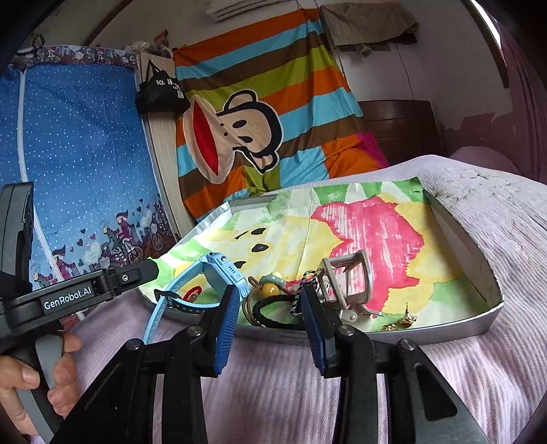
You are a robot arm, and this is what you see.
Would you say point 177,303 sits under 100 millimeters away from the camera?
No
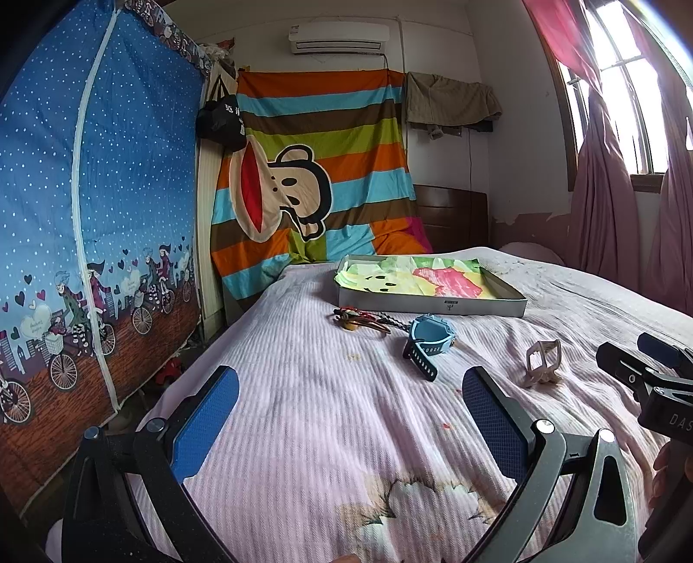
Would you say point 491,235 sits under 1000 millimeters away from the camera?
No
